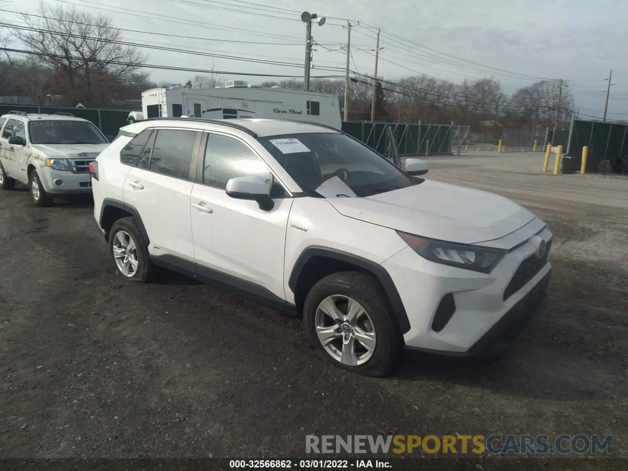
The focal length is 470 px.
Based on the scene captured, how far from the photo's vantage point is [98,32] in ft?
156

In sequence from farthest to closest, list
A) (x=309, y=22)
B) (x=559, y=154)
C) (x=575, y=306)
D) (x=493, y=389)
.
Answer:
(x=309, y=22) > (x=559, y=154) > (x=575, y=306) > (x=493, y=389)

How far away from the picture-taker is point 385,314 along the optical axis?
9.95 feet

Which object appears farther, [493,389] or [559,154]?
[559,154]

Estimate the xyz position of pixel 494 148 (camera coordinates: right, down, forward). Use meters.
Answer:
(21.01, -10.13, 55.06)

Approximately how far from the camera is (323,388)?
321 cm

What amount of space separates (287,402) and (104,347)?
5.46 feet

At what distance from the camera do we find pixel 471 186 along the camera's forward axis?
14.1 m

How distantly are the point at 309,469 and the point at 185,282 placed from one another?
3067mm

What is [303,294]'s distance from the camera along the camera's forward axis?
141 inches

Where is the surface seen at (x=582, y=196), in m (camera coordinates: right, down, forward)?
(7.18, -1.04, 12.66)

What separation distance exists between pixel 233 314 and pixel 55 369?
1491 millimetres

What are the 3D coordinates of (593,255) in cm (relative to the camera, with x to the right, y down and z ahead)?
(385, 28, 652)

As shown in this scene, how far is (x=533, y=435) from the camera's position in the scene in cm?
277

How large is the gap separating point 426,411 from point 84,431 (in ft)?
6.76

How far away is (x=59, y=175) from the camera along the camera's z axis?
877cm

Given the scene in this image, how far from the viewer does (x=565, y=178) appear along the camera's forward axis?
704 inches

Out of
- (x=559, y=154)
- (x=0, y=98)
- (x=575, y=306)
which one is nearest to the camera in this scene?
(x=575, y=306)

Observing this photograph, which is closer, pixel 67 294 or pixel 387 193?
pixel 387 193

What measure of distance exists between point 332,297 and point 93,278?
333 centimetres

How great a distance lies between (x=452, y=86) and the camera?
69.6 metres

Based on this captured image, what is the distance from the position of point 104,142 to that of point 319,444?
9.43 meters

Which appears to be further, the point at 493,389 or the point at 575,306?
the point at 575,306
